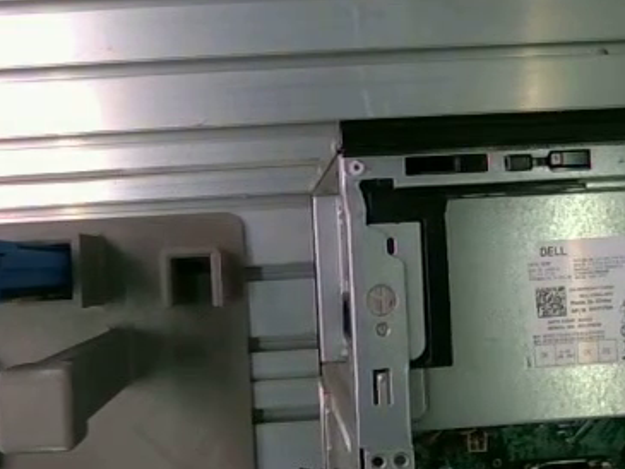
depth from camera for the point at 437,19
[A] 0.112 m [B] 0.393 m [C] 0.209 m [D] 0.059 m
[B] 0.393 m
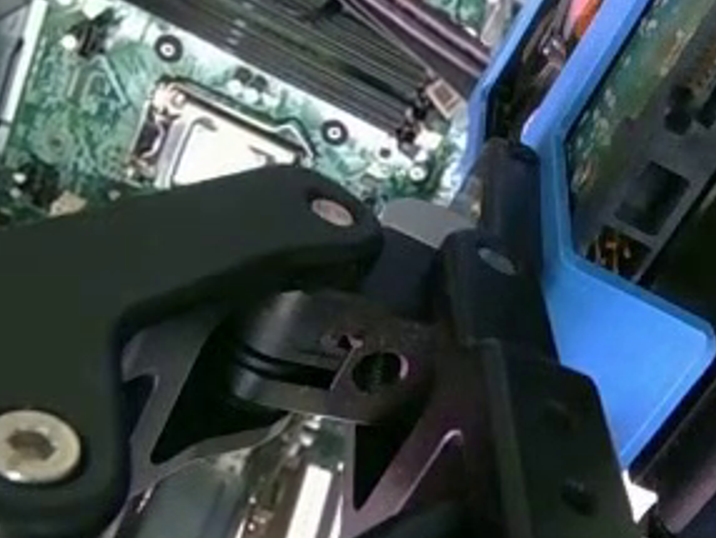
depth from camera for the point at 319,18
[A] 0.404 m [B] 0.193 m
[A] 0.404 m
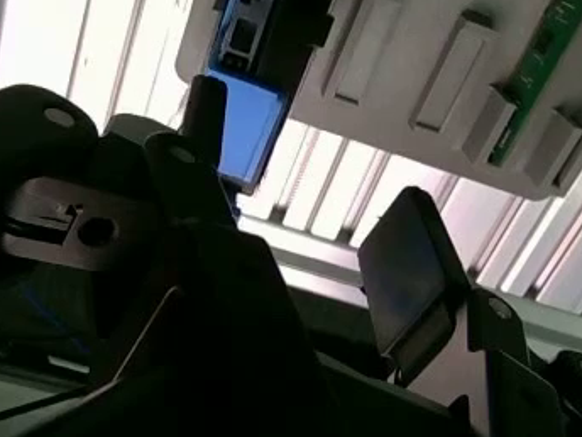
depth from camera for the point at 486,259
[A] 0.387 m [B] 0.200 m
[A] 0.387 m
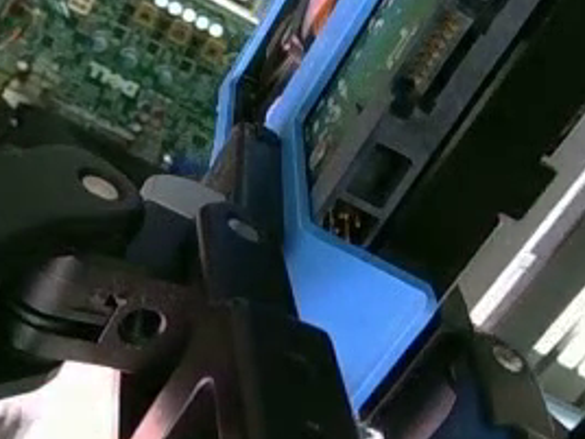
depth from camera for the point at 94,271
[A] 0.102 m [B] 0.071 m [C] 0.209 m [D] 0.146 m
[A] 0.102 m
